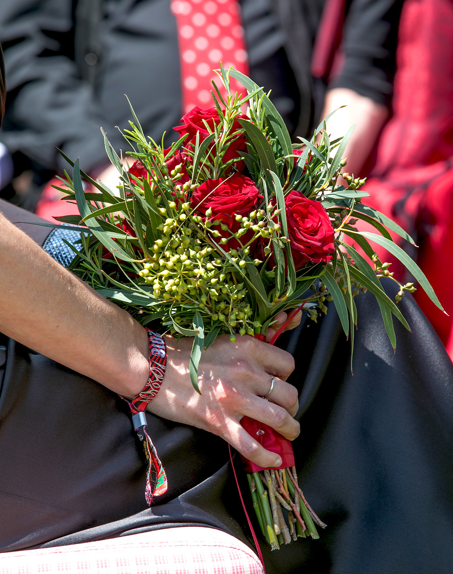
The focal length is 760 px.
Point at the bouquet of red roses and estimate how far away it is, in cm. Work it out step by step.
Pixel: (235, 247)
Edge pixels: (183, 119), (321, 525)
Size in the image = sqrt((321 - 183)**2 + (525 - 119)**2) = 429 px
Actual size ~ 32.2 cm
Depth = focal length * actual size / size in the image = 760 * 32.2 / 429 = 57.0 cm
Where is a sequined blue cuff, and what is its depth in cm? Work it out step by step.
Pixel: (61, 246)
Edge pixels: (51, 256), (75, 230)
Size in the image = sqrt((75 - 51)**2 + (256 - 230)**2) = 35 px
Actual size ~ 3.0 cm
Depth = focal length * actual size / size in the image = 760 * 3.0 / 35 = 65.1 cm
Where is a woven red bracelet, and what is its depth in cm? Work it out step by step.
Pixel: (140, 416)
Edge pixels: (149, 504), (151, 330)
Size in the image = sqrt((151 - 149)**2 + (504 - 330)**2) = 174 px
Actual size ~ 13.4 cm
Depth = focal length * actual size / size in the image = 760 * 13.4 / 174 = 58.5 cm
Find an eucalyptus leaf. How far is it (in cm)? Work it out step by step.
Pixel: (377, 282)
Edge pixels: (346, 243), (395, 348)
Size in the image = sqrt((395 - 346)**2 + (348 - 243)**2) = 116 px
Actual size ~ 8.9 cm
Depth = focal length * actual size / size in the image = 760 * 8.9 / 116 = 58.3 cm
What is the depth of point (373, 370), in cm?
66.0
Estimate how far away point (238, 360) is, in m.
0.604
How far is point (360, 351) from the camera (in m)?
0.667
